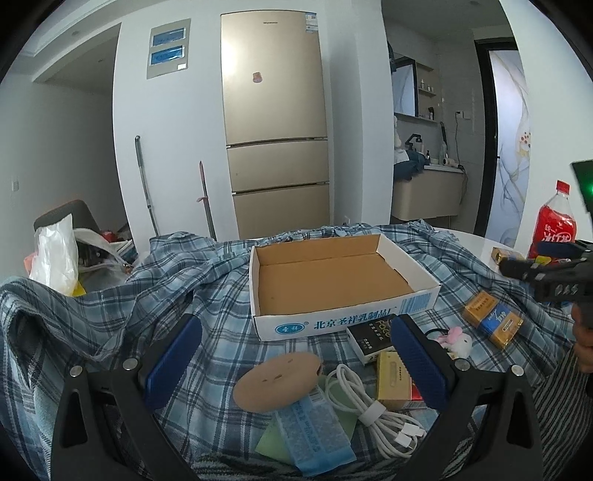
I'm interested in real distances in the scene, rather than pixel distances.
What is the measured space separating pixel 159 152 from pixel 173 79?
0.565 meters

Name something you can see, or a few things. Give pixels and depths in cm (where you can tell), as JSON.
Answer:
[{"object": "gold fridge", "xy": [274, 122], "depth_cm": 100.2}, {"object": "tan round sponge", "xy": [278, 381], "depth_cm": 15.0}, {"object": "black box", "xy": [371, 335], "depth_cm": 22.1}, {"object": "coiled white cable", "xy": [367, 403]}, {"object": "open cardboard tray", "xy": [259, 292]}, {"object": "blue packet", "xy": [315, 431], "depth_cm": 12.1}]

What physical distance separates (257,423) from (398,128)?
2090 millimetres

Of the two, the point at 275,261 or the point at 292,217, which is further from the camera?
the point at 292,217

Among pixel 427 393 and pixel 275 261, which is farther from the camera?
pixel 275 261

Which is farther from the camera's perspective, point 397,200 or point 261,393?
point 397,200

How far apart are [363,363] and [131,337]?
0.882 feet

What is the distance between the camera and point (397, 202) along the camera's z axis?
1.497 metres

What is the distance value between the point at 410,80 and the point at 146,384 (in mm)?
2366

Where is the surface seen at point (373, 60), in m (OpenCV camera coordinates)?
(0.475, -1.166, 0.981)

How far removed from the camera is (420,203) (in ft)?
4.823

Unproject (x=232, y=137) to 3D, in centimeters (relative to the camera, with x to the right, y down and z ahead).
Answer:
(-31.5, -55.1, 98.7)

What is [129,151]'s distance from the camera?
4.041 ft

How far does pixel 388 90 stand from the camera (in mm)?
1086

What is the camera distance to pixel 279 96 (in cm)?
94.5

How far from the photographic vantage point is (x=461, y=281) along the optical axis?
12.21 inches

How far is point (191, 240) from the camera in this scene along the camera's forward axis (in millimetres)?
465

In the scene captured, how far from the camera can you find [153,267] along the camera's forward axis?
35.2 centimetres
